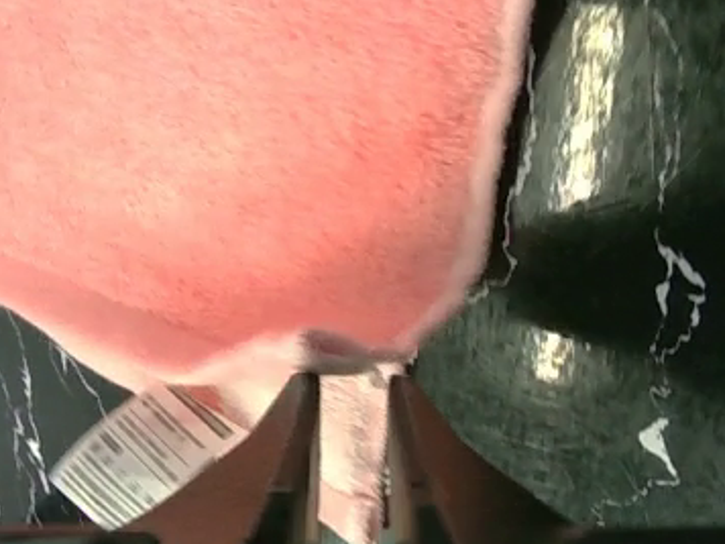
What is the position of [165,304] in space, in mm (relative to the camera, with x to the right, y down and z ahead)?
(-50, 8, 201)

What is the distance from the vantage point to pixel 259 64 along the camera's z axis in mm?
166

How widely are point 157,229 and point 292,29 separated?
0.06 meters

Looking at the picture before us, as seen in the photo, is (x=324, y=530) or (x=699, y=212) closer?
(x=699, y=212)

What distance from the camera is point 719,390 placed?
5.40 inches

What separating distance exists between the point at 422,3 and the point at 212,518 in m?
0.10

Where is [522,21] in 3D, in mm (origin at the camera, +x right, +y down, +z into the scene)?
(27, -42, 135)

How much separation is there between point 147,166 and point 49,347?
0.410ft

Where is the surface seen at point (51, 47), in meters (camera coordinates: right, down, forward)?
(-0.078, -0.056, 0.199)

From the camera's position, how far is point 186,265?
194 millimetres

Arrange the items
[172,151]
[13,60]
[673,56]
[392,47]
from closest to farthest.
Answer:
[673,56] < [392,47] < [172,151] < [13,60]

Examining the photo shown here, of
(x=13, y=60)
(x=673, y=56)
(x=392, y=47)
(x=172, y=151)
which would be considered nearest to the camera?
(x=673, y=56)

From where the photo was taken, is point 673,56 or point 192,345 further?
point 192,345

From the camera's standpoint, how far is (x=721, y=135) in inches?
4.85

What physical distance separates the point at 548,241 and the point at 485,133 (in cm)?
2.3

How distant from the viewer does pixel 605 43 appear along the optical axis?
12.9 cm

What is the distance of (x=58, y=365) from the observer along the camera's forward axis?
0.29m

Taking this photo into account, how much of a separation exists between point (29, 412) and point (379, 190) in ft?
0.73

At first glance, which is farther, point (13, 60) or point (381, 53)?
point (13, 60)

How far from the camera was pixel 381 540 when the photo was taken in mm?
208

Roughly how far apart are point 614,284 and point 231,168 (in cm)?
8.6

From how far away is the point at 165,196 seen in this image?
19.1cm

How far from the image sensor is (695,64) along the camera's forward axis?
122 mm
